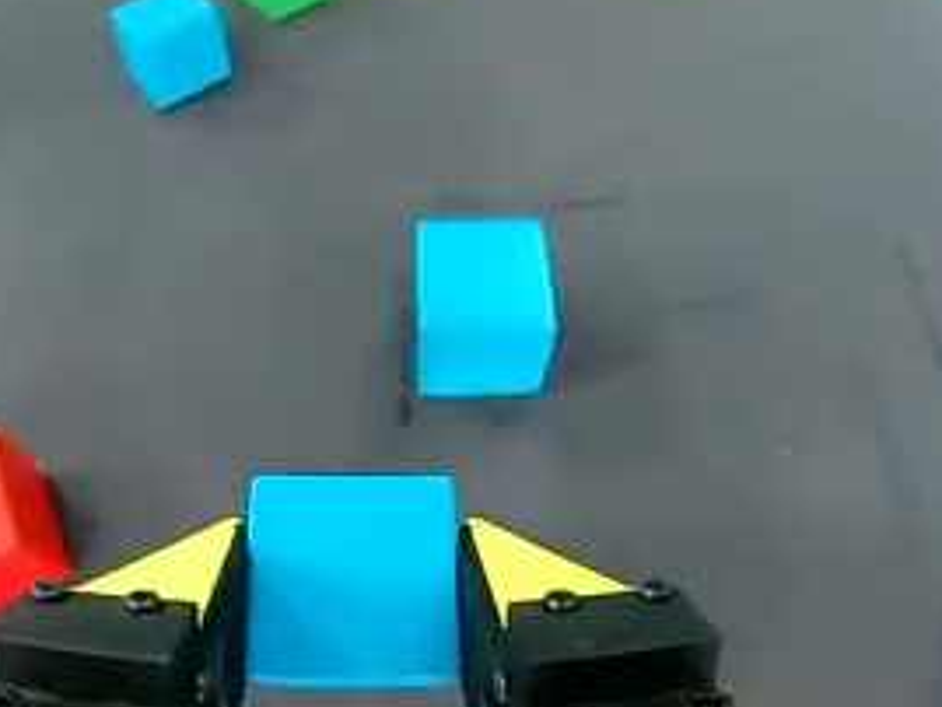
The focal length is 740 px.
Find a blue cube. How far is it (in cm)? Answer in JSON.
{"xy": [485, 302], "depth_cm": 15.9}
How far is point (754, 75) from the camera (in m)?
0.25
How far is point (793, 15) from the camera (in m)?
0.28
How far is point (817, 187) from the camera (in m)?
0.22
